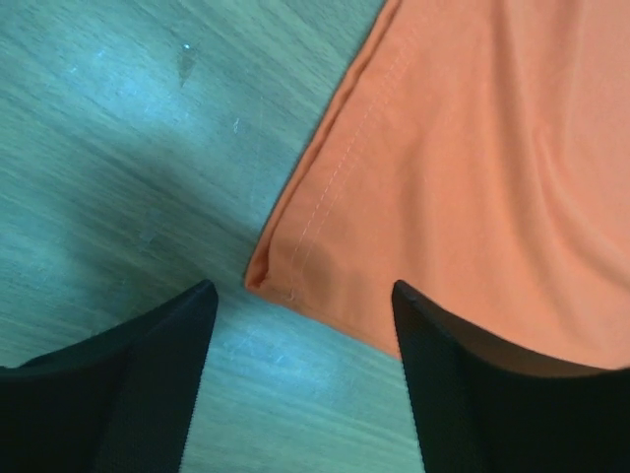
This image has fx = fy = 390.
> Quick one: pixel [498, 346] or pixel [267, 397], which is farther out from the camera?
Pixel [267, 397] is further away.
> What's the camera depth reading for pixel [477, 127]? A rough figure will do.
I'd say 19cm.
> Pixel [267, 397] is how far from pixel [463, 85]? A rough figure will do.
Around 17cm.
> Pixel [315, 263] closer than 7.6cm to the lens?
Nope
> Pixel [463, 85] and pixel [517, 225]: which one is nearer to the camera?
Should be pixel [463, 85].
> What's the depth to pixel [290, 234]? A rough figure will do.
Depth: 16cm.
